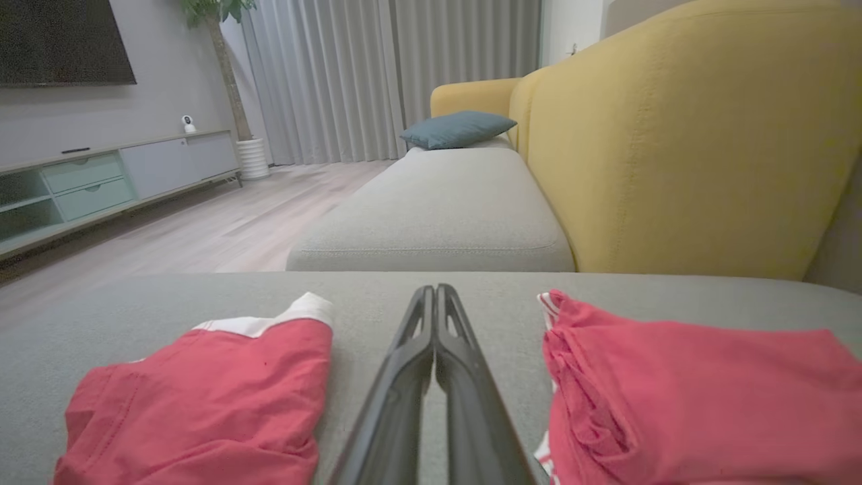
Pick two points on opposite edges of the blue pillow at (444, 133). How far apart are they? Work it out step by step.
Real size ≈ 52.6 cm
Edges: (408, 141), (509, 119)
Size in the image = √((509 - 408)² + (141 - 119)²) = 103 px
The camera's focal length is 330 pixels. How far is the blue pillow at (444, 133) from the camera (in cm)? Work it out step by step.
Depth = focal length · real size / size in the image = 330 · 52.6 / 103 = 168.5 cm
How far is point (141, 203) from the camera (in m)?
2.081
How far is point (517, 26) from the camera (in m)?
3.038
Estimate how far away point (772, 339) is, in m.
0.205
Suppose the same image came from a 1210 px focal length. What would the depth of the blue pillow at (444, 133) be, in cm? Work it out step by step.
Depth = focal length · real size / size in the image = 1210 · 52.6 / 103 = 617.9 cm
